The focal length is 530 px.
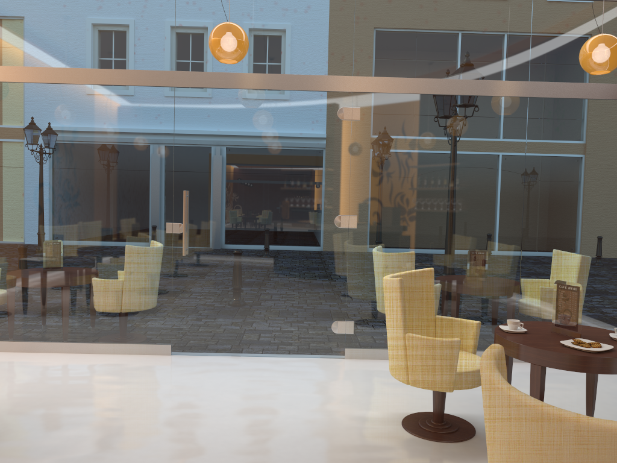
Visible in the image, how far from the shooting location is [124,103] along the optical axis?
491cm

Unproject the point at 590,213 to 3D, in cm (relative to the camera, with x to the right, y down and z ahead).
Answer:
(266, -17, 503)

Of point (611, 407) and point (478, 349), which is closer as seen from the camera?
point (611, 407)

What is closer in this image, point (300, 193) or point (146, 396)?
point (146, 396)

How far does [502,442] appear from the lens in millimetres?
1432

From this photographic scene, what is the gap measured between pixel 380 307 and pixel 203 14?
317cm

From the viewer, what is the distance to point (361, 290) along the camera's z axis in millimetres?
5035

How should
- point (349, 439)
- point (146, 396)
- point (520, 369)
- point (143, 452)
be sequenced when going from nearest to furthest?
point (143, 452)
point (349, 439)
point (146, 396)
point (520, 369)

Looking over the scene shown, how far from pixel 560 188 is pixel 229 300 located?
129 inches

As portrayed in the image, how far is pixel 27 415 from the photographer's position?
3.56 meters

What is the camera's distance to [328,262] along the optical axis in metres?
5.02

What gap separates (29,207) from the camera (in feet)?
16.2

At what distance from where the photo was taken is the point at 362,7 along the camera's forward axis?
16.1 ft

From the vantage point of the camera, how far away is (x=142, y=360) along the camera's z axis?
4861 mm

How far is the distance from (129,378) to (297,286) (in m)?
1.66

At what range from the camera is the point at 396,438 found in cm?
336

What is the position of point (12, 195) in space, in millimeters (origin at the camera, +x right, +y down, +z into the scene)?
(-2737, -337, 4938)

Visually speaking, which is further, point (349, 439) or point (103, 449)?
point (349, 439)

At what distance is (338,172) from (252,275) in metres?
1.25

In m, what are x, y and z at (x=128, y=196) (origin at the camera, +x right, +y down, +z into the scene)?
(-1.67, -0.33, 4.96)

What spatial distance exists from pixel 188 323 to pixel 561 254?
11.7ft

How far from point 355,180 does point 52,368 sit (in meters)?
3.12

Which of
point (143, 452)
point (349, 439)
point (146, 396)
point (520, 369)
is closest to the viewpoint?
point (143, 452)
